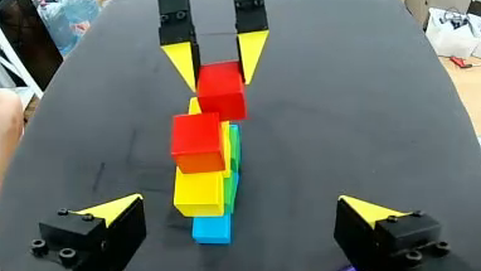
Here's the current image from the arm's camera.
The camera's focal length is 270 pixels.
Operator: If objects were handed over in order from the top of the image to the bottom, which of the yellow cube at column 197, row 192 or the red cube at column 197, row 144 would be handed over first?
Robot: the red cube
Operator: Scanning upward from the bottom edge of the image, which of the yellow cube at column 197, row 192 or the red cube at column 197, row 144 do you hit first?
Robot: the yellow cube
